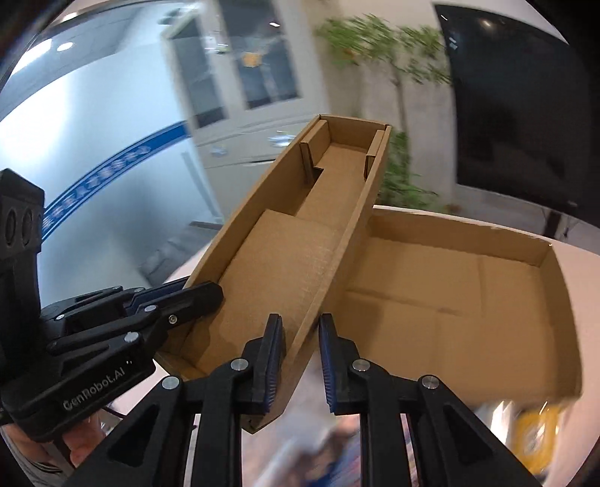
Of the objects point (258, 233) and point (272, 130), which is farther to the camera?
point (272, 130)

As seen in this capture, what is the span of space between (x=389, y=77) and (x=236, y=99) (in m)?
0.718

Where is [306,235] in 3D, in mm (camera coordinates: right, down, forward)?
(5, -17, 176)

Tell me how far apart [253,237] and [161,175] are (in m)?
1.459

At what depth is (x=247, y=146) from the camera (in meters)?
0.976

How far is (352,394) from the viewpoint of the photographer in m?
0.075

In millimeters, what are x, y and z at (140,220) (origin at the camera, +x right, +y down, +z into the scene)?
(-1041, -246, 1240)

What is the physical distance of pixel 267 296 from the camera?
157 mm

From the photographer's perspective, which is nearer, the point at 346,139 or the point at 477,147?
the point at 346,139

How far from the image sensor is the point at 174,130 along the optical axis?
3.695ft

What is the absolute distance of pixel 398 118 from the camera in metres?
0.900

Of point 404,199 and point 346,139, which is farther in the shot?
point 404,199

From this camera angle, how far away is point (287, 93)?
71.4cm

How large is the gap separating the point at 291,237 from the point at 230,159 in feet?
3.572

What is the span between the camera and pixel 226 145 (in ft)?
3.403

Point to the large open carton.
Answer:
(469, 285)

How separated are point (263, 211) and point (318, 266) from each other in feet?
0.228

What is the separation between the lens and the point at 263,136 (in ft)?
2.940
